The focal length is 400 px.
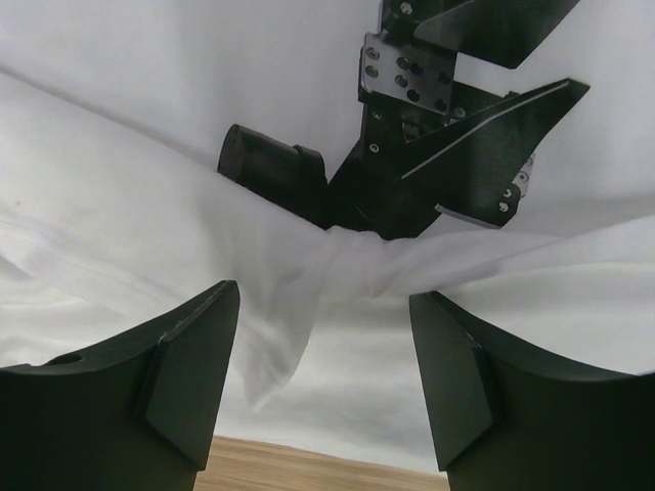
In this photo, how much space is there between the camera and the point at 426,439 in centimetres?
18.4

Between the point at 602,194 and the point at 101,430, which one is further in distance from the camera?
the point at 602,194

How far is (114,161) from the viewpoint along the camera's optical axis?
0.15 meters

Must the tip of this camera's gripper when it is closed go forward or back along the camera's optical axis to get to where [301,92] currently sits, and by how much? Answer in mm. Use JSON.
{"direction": "back", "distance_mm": 19}

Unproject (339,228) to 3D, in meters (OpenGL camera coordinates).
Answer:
(0.004, 0.006, -0.144)

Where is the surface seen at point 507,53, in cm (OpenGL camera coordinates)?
(5.1, 5.4, -11.3)

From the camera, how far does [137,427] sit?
0.242 feet

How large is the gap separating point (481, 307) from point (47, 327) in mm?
215

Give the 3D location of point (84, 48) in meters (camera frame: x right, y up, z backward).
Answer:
(-0.088, 0.070, -0.142)

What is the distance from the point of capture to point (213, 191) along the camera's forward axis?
146 mm

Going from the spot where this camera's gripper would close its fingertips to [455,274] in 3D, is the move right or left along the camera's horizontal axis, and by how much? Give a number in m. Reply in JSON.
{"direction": "right", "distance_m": 0.046}

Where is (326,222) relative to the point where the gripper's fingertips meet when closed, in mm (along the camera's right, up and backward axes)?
(2, 26, 2)

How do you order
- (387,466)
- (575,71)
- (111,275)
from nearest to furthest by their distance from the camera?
(575,71), (111,275), (387,466)

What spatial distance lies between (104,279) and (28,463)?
0.13 m

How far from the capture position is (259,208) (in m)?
0.14

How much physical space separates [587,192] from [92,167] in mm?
179

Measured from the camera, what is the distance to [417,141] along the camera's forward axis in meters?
0.13

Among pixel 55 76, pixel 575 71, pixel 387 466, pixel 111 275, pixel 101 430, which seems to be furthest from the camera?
pixel 387 466

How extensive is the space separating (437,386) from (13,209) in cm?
18.3

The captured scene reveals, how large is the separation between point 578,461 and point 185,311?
0.09 m

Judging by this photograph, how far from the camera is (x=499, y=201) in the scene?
0.427 feet

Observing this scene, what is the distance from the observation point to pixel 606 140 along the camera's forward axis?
116 mm

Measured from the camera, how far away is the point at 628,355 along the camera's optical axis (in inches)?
5.61

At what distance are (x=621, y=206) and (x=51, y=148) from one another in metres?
0.21

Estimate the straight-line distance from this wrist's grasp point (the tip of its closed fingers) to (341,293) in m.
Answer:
0.007

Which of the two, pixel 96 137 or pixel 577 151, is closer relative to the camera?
pixel 577 151

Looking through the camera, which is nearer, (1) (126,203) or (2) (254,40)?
(2) (254,40)
